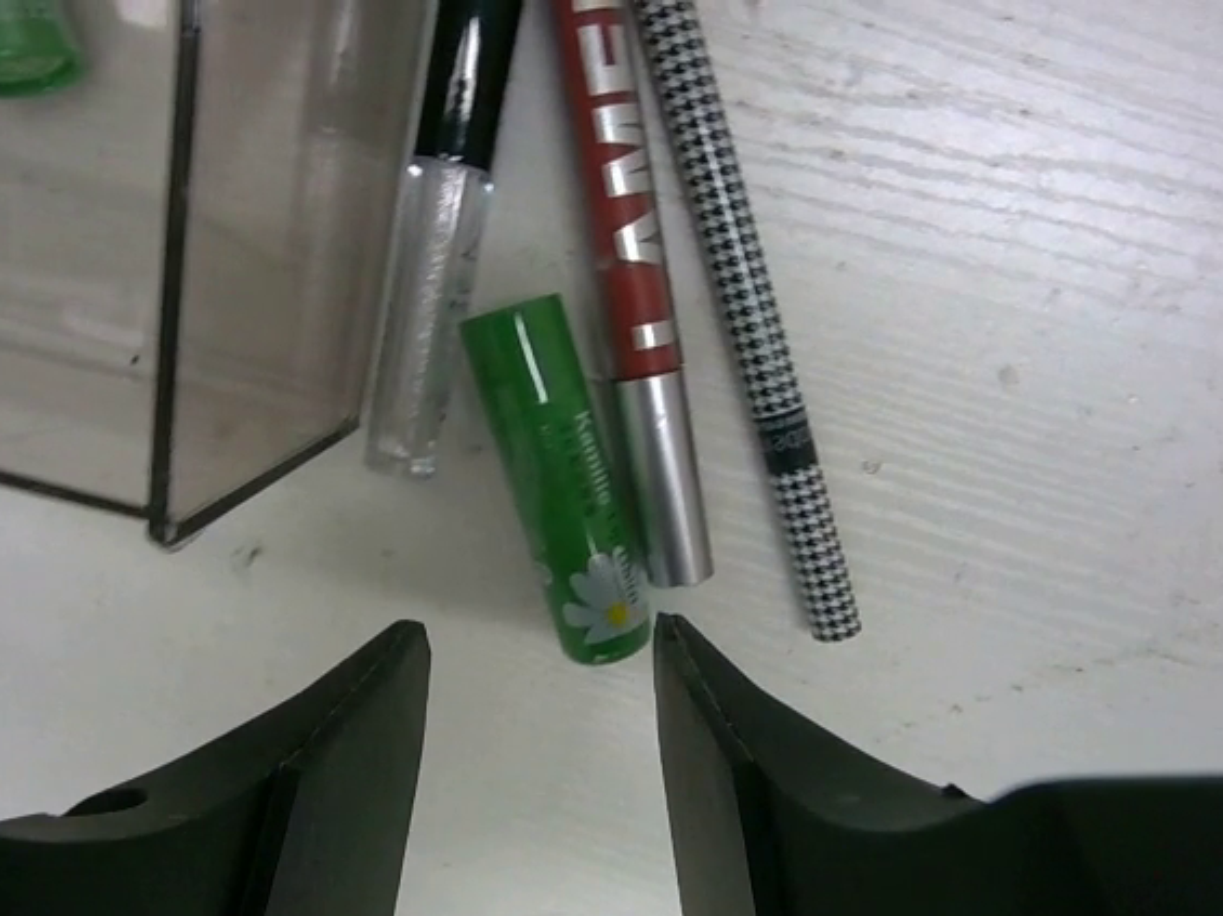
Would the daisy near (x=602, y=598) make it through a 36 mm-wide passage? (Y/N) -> Y.
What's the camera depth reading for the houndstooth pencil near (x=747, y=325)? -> 149 mm.
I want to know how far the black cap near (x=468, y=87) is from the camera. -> 140 mm.
